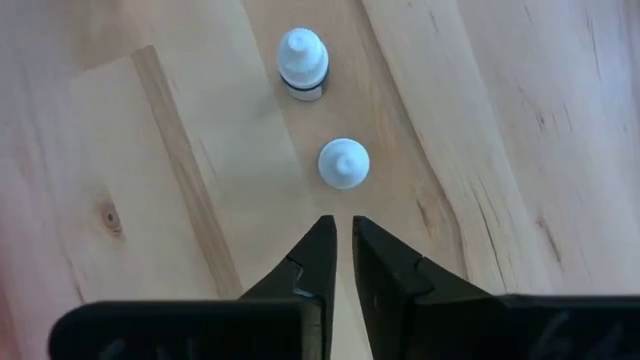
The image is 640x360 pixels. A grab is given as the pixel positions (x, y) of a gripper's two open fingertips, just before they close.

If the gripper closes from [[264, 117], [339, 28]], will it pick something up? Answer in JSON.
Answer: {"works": true}

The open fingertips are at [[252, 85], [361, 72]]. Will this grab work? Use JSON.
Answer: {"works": true}

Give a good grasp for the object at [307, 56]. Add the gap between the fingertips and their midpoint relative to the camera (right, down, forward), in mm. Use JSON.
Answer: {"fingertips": [[258, 72], [353, 79]], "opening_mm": 38, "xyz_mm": [-5, -42, 131]}

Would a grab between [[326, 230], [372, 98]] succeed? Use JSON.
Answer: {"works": true}

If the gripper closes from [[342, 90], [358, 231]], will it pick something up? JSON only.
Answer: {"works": false, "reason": "blocked"}

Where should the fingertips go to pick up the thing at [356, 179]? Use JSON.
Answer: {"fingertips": [[318, 223], [370, 102]]}

